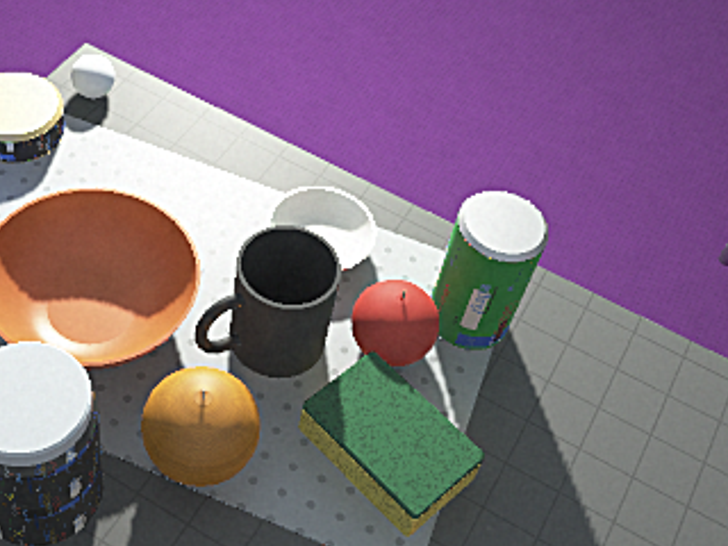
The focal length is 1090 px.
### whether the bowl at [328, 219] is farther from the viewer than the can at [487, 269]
Yes

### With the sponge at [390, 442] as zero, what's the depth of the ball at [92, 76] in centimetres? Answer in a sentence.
With the sponge at [390, 442] set to zero depth, the ball at [92, 76] sits at 18.0 centimetres.

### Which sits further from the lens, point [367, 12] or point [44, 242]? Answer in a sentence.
Between point [44, 242] and point [367, 12], the greater distance from the camera belongs to point [367, 12].

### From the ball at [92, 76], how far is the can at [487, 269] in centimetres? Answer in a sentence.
The estimated distance from the can at [487, 269] to the ball at [92, 76] is 40.6 centimetres.

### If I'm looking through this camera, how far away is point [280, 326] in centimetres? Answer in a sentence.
Measured from the camera, point [280, 326] is 77.9 centimetres away.

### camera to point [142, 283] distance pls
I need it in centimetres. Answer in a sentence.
In this image, the depth of point [142, 283] is roughly 85.9 centimetres.

